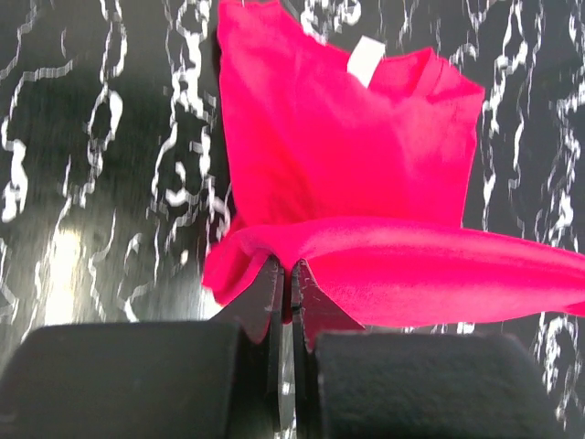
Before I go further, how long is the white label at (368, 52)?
3.6 cm.
